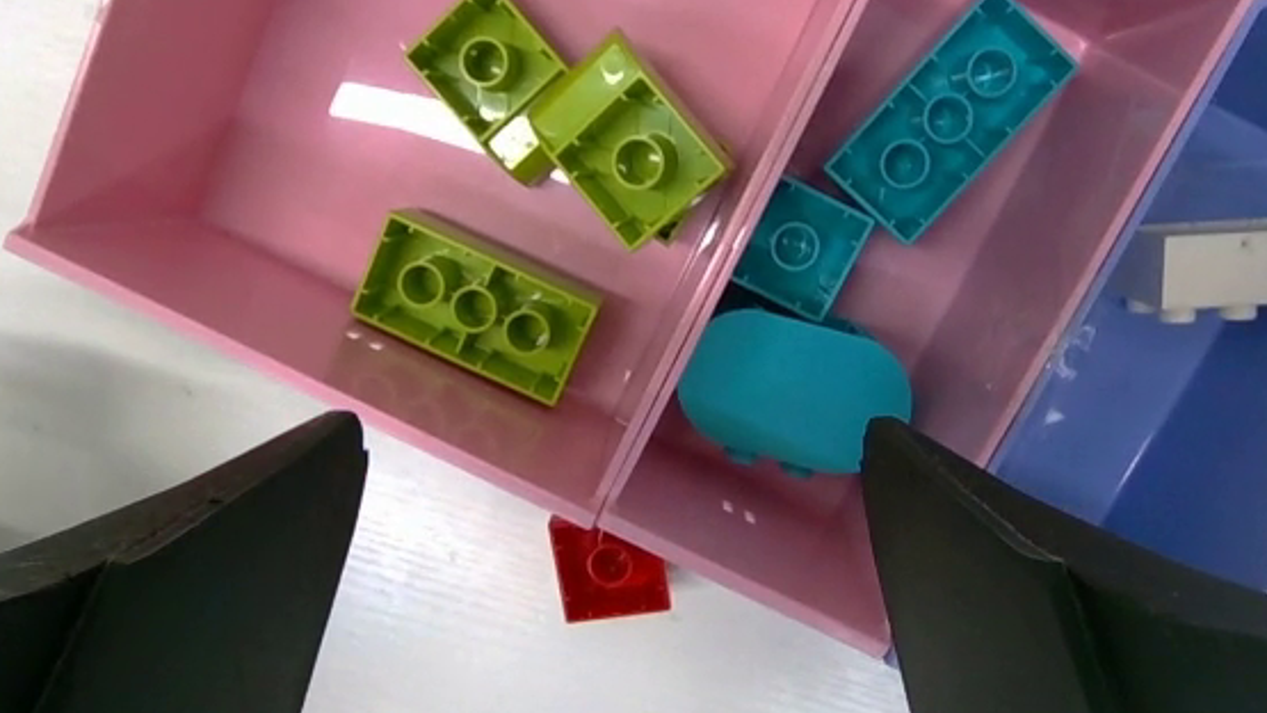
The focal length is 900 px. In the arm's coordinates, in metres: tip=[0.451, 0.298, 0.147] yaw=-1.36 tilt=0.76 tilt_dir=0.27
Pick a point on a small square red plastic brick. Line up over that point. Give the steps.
Small square red plastic brick: at (610, 579)
Going straight down, the gripper lands at: (640, 362)
Offset right in the picture ≈ -0.012 m
Offset up in the picture ≈ -0.068 m
Picture right, in the arm's axes = (cos(yaw), sin(yaw)) = (cos(-1.36), sin(-1.36)) = (0.209, -0.978)
Picture up, in the arm's axes = (-sin(yaw), cos(yaw)) = (0.978, 0.209)
Move = offset right × picture right + offset up × picture up = -0.012 × (0.209, -0.978) + (-0.068) × (0.978, 0.209) = (-0.069, -0.002) m
Target = tip + move = (0.451, 0.298) + (-0.069, -0.002) = (0.382, 0.296) m
Length of the move = √((-0.069)² + (-0.002)²) = 0.069 m
Already lined up (within 0.02 m)? 0.069 ≥ 0.02, so no
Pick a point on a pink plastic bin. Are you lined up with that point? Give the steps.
Pink plastic bin: at (245, 133)
Going straight down, the gripper lands at: (640, 362)
Offset right in the picture ≈ -0.121 m
Offset up in the picture ≈ 0.062 m
Picture right, in the arm's axes = (cos(yaw), sin(yaw)) = (cos(-1.36), sin(-1.36)) = (0.209, -0.978)
Picture up, in the arm's axes = (-sin(yaw), cos(yaw)) = (0.978, 0.209)
Move = offset right × picture right + offset up × picture up = -0.121 × (0.209, -0.978) + 0.062 × (0.978, 0.209) = (0.035, 0.131) m
Target = tip + move = (0.451, 0.298) + (0.035, 0.131) = (0.486, 0.429) m
Length of the move = √(0.035² + 0.131²) = 0.136 m
Lined up (within 0.02 m)? 0.136 ≥ 0.02, so no
